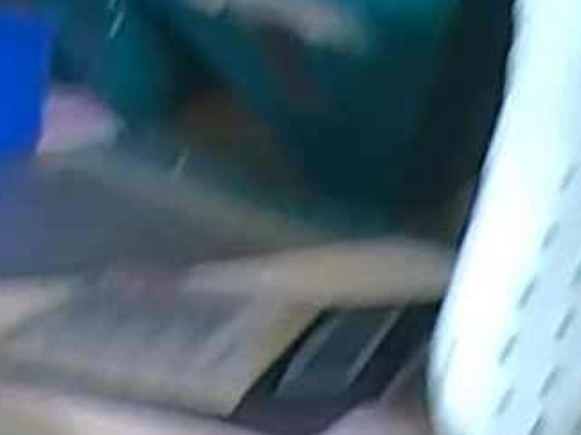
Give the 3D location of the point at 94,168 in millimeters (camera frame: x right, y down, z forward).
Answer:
(-167, -42, 1071)

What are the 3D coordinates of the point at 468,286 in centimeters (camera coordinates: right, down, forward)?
(7.7, 3.0, 54.4)

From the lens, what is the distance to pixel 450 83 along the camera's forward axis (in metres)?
0.783

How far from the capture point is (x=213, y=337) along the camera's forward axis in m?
0.575

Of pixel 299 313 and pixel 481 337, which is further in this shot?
pixel 299 313

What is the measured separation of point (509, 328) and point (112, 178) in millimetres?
581

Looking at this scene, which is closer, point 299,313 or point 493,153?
point 493,153

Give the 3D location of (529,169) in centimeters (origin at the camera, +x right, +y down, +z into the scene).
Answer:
(10.7, -2.1, 56.1)

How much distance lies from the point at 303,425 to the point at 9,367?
5.18 inches

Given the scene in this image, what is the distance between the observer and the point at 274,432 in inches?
20.33

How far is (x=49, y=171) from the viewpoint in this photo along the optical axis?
102.4 centimetres

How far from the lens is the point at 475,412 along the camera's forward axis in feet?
1.708

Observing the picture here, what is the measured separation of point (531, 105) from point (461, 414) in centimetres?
14.9

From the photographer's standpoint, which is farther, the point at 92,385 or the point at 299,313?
the point at 299,313

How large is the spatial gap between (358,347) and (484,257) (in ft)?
0.228

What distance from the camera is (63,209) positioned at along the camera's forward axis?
104.6 centimetres

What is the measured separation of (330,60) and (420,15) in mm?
81

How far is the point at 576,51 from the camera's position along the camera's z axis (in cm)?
59.4

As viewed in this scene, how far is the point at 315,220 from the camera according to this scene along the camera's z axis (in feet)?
3.048

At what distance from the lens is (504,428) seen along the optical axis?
0.522 metres
